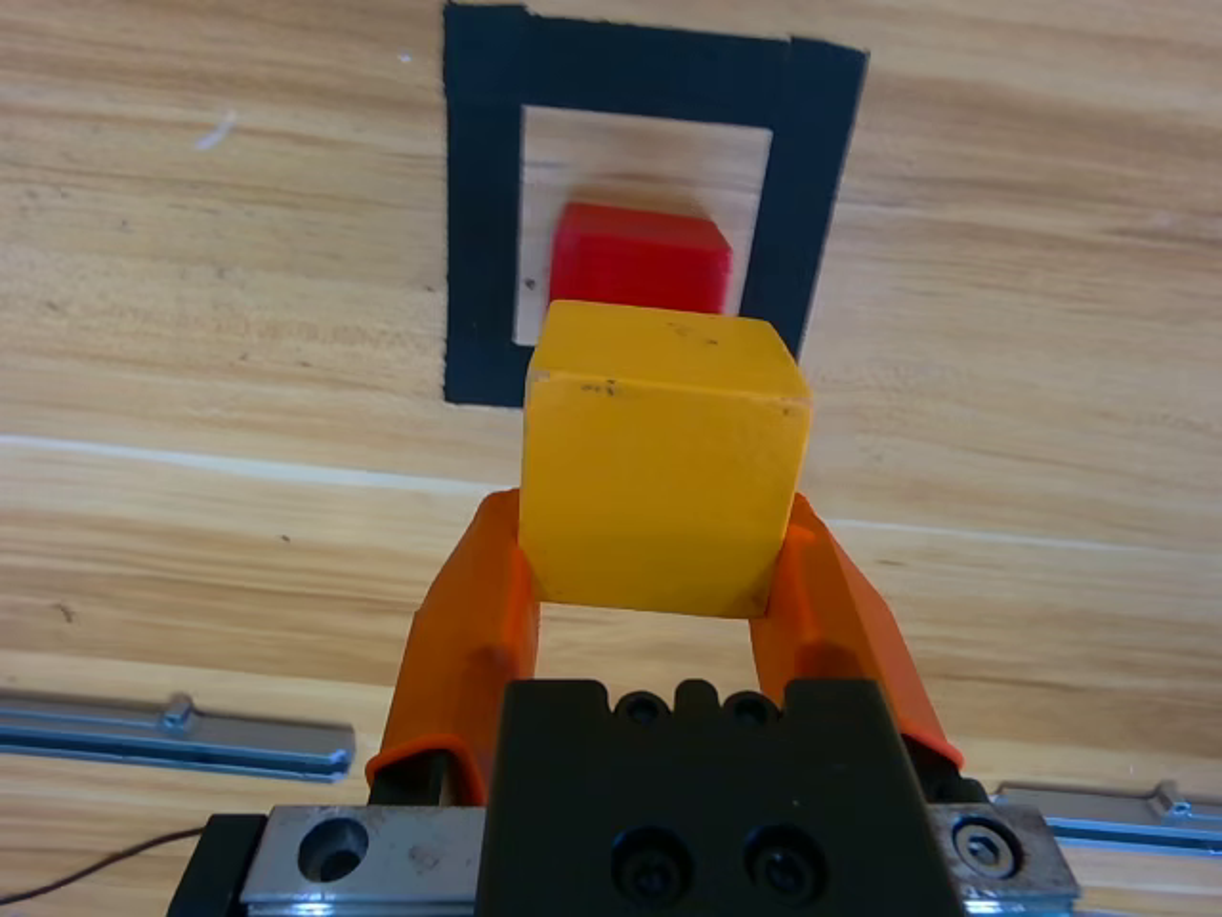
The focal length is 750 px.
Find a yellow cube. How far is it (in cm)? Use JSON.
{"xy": [669, 419], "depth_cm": 11.3}
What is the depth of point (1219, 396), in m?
0.219
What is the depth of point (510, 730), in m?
0.076
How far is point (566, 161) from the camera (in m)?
0.192
